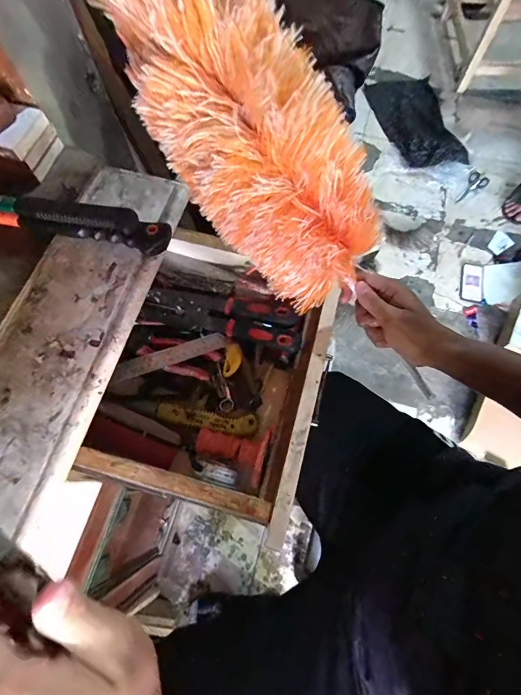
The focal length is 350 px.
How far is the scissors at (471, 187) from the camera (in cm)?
147.9
